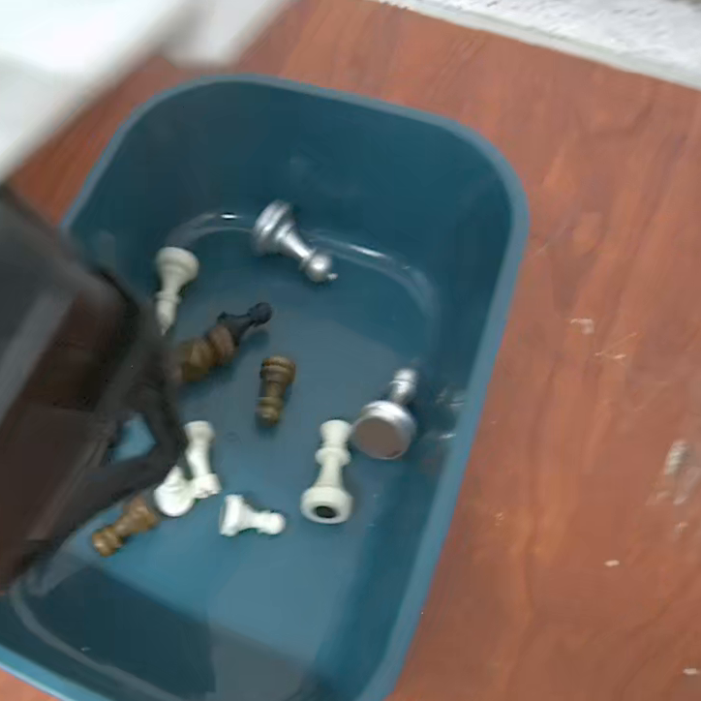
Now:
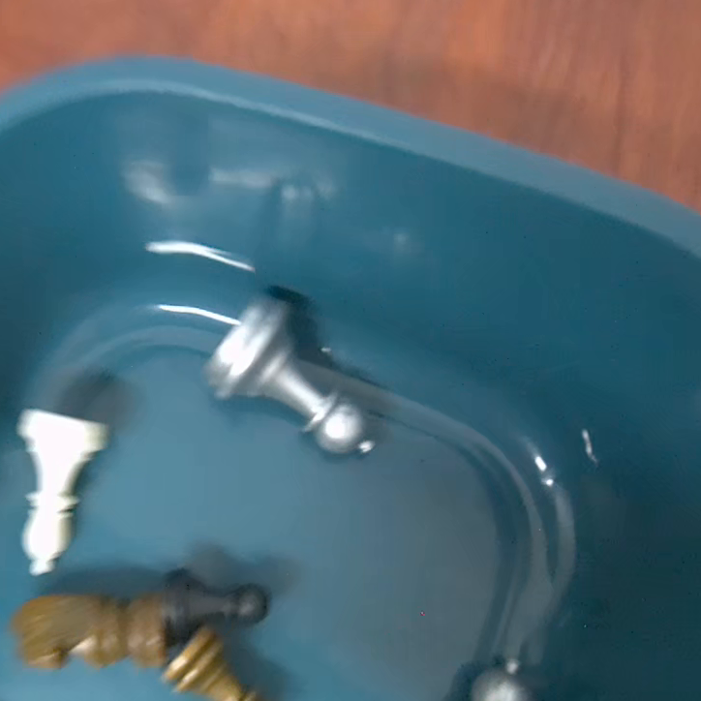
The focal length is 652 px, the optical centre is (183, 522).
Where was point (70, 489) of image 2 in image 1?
[178, 292]
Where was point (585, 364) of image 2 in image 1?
[428, 209]
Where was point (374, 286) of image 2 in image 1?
[333, 188]
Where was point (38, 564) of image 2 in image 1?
[162, 330]
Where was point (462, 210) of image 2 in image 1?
[365, 131]
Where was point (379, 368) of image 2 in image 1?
[338, 244]
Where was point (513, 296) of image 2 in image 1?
[393, 178]
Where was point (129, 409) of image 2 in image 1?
[208, 264]
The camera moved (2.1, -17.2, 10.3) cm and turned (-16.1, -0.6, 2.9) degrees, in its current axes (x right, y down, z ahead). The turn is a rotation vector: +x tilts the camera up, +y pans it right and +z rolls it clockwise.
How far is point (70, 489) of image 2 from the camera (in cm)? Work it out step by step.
In image 1: (178, 292)
Lens distortion: small, but non-square pixels can throw off triangulation
Depth by eye: about 16.0 cm
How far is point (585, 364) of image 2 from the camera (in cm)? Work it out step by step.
In image 1: (428, 209)
Lens distortion: small, but non-square pixels can throw off triangulation
Depth by eye: about 12.5 cm
